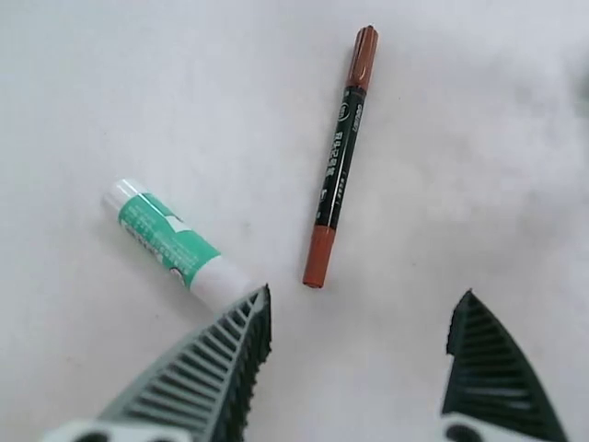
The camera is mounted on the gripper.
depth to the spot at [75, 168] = 8 inches
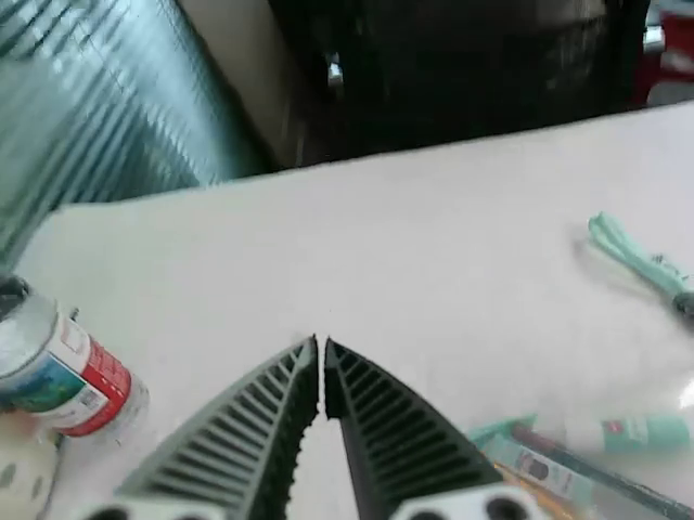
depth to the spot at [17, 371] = 12 inches
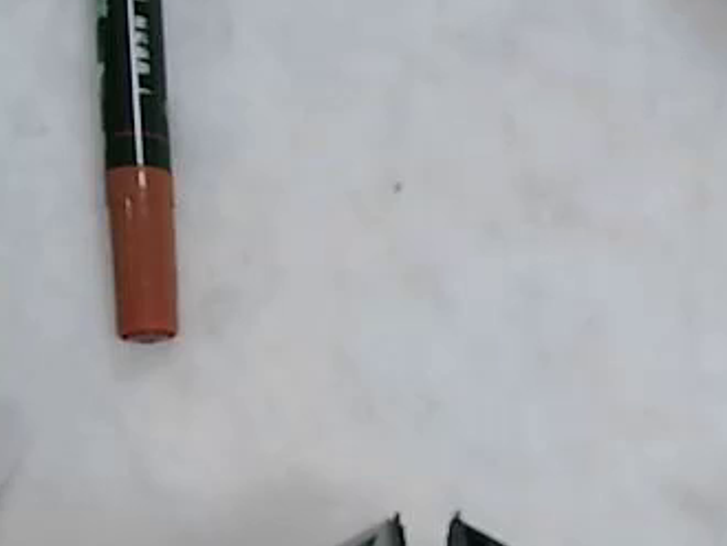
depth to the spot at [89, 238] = 6 inches
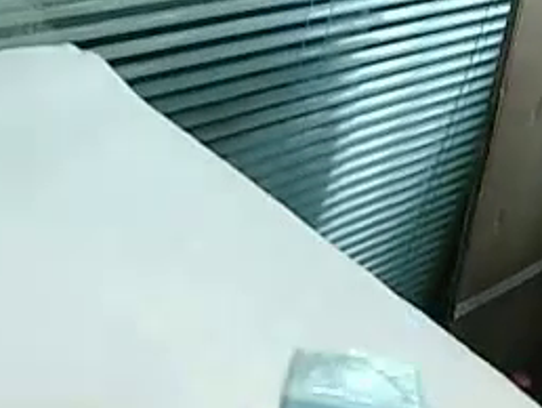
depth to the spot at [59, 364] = 19 inches
